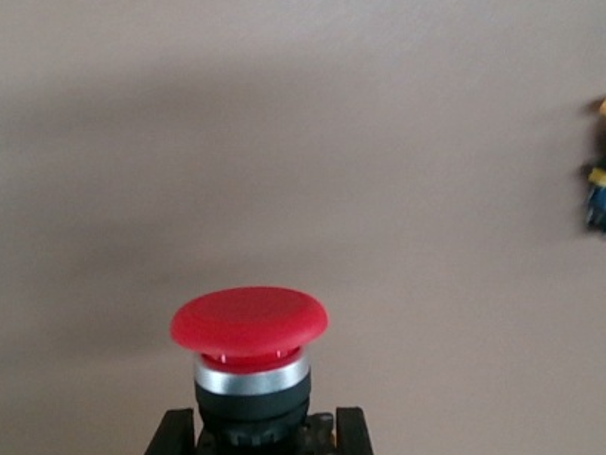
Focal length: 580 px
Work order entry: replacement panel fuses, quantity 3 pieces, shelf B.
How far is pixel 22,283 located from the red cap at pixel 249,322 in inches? 9.6 inches
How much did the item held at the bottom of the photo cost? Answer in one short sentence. I can't tell its price from the photo.
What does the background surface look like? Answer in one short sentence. It is a plain, smooth, greyish-beige surface with soft shadows on it.
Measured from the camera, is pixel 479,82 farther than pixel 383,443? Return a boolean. false
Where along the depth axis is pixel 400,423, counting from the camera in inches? 14.7 inches
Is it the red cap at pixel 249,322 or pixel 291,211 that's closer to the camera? the red cap at pixel 249,322
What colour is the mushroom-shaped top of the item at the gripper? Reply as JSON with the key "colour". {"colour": "red"}
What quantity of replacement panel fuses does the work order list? 3 pieces
